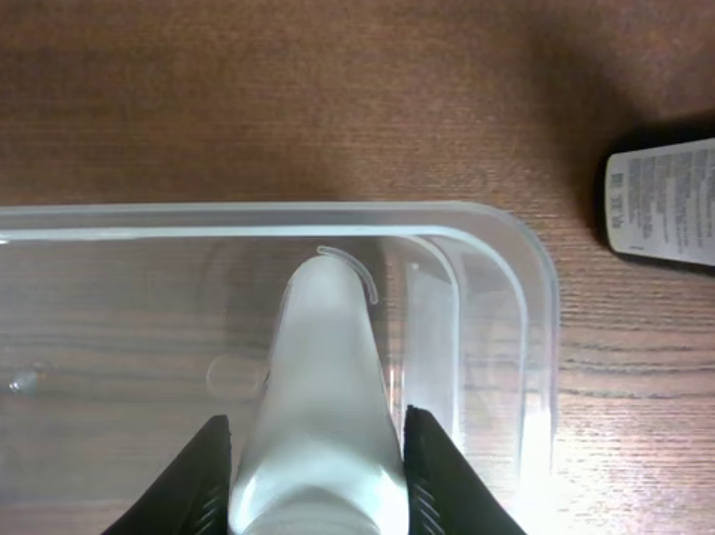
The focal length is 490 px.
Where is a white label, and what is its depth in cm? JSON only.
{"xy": [675, 193], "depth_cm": 14.2}
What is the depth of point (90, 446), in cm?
19.9
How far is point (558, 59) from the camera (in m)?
0.181
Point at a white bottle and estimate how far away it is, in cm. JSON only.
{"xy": [319, 483], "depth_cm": 7.7}
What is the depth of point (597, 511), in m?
0.203
